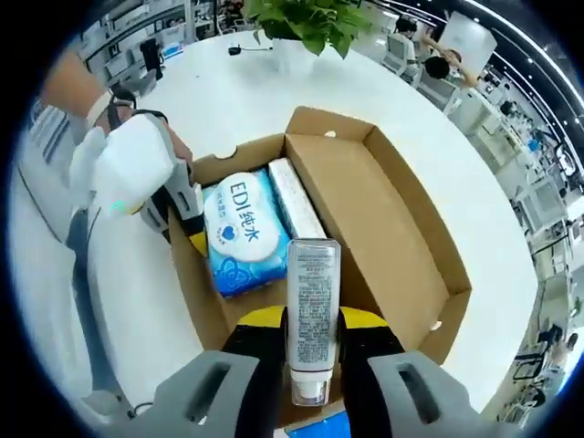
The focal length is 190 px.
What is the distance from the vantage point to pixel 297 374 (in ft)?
0.30

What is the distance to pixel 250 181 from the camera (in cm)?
21.8

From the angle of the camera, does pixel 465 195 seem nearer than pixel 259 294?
No

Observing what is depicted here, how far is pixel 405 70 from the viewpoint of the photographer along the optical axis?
1.52 metres

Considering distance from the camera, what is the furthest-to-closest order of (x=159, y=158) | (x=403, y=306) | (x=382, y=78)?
(x=382, y=78), (x=403, y=306), (x=159, y=158)

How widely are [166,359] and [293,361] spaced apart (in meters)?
0.23

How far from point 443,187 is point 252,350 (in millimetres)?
458

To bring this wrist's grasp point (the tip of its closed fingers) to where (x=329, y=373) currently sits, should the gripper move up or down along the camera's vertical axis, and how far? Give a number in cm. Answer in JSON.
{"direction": "down", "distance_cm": 4.1}

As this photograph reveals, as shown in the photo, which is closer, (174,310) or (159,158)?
(159,158)

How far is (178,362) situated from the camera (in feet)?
0.55

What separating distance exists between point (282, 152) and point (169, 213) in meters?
0.16

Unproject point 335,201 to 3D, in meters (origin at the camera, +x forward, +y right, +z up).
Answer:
(0.191, 0.030, 0.021)

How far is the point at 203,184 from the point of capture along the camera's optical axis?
0.714 ft

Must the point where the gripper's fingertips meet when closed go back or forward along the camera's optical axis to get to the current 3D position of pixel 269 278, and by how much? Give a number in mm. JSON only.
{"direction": "forward", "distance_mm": 69}

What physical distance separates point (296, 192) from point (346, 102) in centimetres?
36.6

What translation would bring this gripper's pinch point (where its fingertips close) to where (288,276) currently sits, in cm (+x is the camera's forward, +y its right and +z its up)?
(-2.7, -2.0, 2.7)

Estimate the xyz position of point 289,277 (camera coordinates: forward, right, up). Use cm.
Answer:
(10.0, -0.8, -3.0)

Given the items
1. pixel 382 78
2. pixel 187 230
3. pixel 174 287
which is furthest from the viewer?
pixel 382 78

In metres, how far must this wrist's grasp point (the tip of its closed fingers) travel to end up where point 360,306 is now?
0.07

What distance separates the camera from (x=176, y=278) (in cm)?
21.8

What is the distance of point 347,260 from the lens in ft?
0.58

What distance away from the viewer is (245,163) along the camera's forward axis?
22.6cm

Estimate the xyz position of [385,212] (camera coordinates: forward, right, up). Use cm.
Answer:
(22.4, 10.0, 1.3)

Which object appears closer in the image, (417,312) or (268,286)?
(417,312)

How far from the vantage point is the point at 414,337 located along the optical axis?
148 millimetres

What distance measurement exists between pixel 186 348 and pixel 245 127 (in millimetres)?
396

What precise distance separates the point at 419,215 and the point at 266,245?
0.696ft
